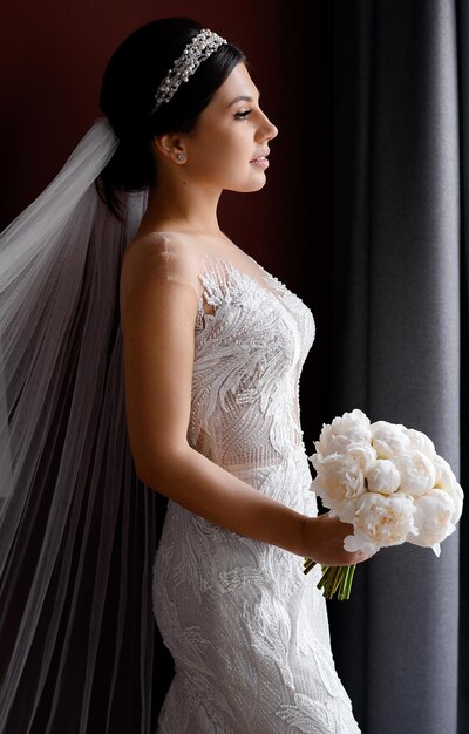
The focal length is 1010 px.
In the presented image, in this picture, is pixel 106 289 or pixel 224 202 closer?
pixel 106 289

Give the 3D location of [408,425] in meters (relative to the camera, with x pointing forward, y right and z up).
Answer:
(2.55, 0.44, -0.15)

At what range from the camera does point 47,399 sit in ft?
6.76

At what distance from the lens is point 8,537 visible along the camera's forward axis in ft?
6.49

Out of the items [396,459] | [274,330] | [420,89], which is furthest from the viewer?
[420,89]

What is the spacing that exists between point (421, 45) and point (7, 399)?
4.33 ft

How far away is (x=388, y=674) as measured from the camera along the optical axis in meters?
2.58

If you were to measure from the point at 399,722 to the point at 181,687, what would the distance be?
0.79 m

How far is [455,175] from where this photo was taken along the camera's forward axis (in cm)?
250

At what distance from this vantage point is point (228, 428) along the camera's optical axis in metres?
1.99

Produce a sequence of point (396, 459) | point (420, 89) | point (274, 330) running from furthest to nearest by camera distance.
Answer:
point (420, 89) > point (274, 330) > point (396, 459)

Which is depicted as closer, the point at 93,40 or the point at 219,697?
the point at 219,697

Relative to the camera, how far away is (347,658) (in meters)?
2.72

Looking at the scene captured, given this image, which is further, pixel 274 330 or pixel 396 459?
pixel 274 330

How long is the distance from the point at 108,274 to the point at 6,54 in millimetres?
523

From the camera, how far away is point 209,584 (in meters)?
1.92

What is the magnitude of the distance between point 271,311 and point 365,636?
110cm

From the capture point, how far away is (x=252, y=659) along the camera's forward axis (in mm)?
1858

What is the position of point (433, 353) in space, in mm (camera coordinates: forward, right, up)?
(2508, 493, 33)

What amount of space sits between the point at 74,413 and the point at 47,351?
14 cm

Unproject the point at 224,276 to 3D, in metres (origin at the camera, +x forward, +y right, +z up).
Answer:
(2.00, -0.02, 0.18)

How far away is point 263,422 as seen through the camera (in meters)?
2.00

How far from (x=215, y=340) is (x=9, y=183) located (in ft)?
2.10
